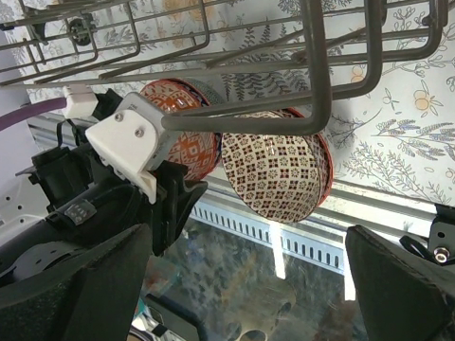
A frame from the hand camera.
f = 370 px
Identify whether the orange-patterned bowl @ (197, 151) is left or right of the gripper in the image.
left
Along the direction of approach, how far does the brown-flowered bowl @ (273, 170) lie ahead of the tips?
13.3 centimetres
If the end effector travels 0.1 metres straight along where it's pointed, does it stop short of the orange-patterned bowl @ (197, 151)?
yep
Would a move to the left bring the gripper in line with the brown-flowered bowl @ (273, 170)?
nope
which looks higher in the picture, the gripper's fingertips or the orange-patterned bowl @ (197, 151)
the orange-patterned bowl @ (197, 151)
